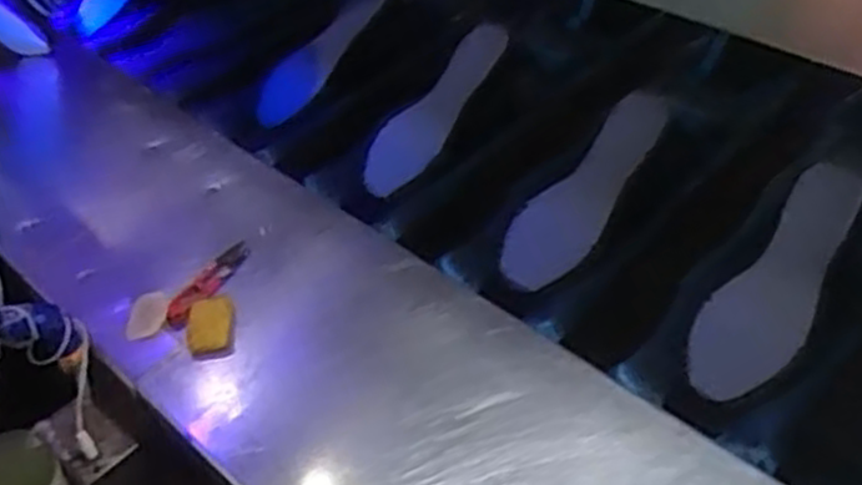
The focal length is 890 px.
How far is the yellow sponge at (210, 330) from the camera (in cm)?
73.8
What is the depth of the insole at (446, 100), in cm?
95.5
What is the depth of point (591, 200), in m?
0.83
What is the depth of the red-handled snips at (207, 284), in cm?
78.1
